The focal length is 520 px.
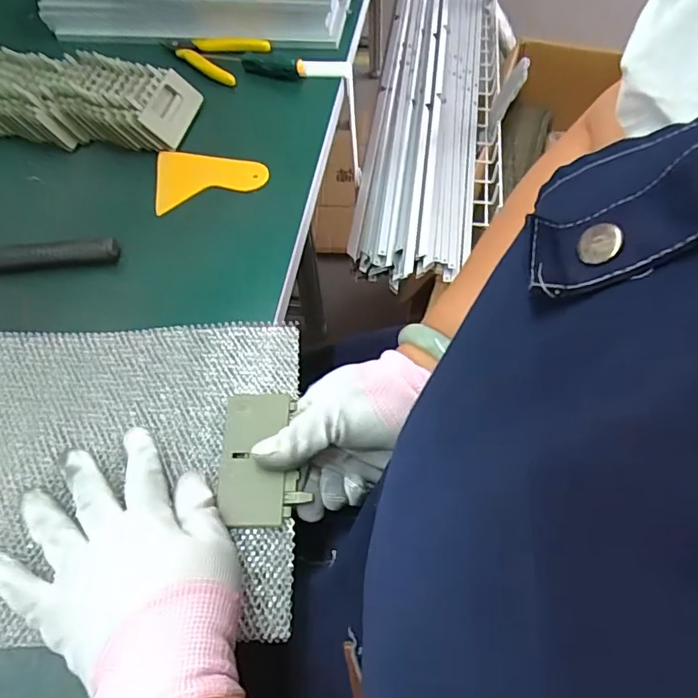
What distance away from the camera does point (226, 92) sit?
0.549m

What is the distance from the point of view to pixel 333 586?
31.6 centimetres

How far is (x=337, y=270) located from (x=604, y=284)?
3.926 feet

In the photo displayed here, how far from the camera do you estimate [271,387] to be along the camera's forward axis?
1.169ft

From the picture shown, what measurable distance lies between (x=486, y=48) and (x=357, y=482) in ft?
2.930

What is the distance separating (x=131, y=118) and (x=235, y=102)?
0.404ft

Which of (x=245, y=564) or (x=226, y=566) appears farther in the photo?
(x=245, y=564)

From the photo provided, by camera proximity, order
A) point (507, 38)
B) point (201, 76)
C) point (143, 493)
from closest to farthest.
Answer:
point (143, 493) → point (201, 76) → point (507, 38)

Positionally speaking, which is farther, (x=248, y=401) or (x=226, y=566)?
(x=248, y=401)

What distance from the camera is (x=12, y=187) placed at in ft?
1.573

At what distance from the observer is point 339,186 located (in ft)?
4.892

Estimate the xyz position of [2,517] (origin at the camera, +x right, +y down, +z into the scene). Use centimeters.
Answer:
(-21.0, 10.2, 31.5)

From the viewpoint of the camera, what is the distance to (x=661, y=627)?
0.111 meters

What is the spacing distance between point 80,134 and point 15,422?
0.298 meters

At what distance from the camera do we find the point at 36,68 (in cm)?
50.5

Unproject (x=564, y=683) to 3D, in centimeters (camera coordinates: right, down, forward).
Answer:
(5.0, 7.8, 12.1)

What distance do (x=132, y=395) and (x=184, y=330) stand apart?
0.058 metres

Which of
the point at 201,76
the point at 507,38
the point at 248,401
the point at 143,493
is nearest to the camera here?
the point at 143,493

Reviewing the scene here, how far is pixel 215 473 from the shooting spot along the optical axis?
32.5 centimetres

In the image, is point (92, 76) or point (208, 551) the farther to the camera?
point (92, 76)

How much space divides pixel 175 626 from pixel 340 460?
0.462ft

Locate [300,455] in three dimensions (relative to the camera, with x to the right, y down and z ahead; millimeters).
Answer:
(-29, 64, 312)

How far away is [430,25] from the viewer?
0.876m
